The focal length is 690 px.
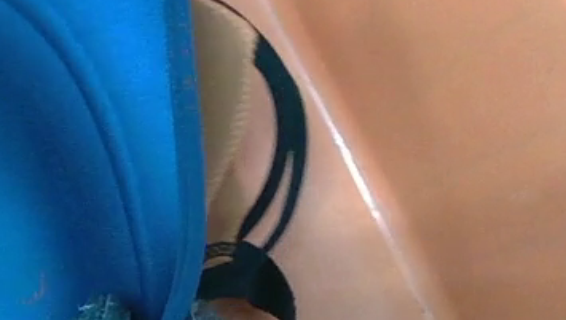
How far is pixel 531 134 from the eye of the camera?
0.605 feet

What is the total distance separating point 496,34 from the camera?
182 mm

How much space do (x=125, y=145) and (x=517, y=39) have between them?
10.0cm

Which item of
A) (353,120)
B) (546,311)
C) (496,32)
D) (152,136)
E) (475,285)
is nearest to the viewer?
(152,136)

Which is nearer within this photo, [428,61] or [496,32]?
[496,32]

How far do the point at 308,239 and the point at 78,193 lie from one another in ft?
0.390

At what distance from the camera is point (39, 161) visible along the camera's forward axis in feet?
0.458

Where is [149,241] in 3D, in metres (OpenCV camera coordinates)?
(-0.024, 0.014, 0.122)

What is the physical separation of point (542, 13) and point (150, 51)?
0.296ft

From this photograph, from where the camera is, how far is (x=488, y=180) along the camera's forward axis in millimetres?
203

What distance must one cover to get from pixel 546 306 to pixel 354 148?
0.080 m

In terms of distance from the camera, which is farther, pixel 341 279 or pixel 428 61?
pixel 341 279

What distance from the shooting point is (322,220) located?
9.58 inches

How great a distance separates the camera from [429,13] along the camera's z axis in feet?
0.651

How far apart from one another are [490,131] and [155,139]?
10.3 cm

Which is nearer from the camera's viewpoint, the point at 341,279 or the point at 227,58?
the point at 227,58

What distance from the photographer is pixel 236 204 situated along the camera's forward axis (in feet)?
0.777

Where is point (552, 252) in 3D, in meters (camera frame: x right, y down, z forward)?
(0.069, 0.025, 0.192)

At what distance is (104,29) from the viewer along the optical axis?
0.436ft

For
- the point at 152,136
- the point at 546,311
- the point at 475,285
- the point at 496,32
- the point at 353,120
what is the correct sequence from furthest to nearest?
the point at 353,120
the point at 475,285
the point at 546,311
the point at 496,32
the point at 152,136

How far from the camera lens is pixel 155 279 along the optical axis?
12.0cm

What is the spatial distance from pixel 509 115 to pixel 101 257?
0.111 metres

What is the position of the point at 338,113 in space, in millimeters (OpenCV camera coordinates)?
(18, -16, 249)
